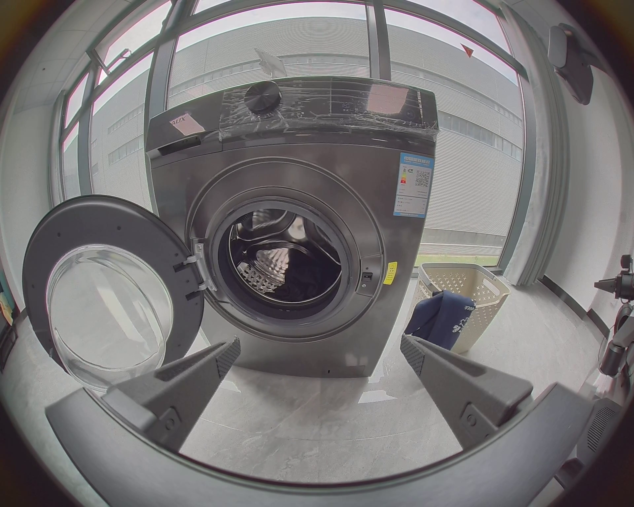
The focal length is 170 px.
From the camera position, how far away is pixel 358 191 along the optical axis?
279mm

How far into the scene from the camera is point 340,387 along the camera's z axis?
52.4 cm

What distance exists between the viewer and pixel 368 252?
33.2cm

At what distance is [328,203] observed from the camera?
0.30 metres

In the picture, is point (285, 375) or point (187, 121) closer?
point (187, 121)

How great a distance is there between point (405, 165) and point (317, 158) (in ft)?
0.49

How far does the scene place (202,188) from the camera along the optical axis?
0.948 feet

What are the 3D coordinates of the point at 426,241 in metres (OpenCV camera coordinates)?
(0.806, -0.088, 1.128)

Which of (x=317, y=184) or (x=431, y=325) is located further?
(x=431, y=325)

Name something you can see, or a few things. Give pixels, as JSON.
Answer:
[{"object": "steel drum", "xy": [283, 264]}]

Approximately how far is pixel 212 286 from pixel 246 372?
41.3 centimetres

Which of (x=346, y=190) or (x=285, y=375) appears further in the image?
(x=285, y=375)

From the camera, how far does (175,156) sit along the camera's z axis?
0.844 ft

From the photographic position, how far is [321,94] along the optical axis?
0.690 ft

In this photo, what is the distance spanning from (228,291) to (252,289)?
0.09 metres

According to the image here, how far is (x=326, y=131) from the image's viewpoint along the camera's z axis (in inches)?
9.30

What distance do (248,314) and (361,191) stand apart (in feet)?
1.31

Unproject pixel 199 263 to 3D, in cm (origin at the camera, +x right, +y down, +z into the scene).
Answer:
(-28.9, 2.7, 37.1)
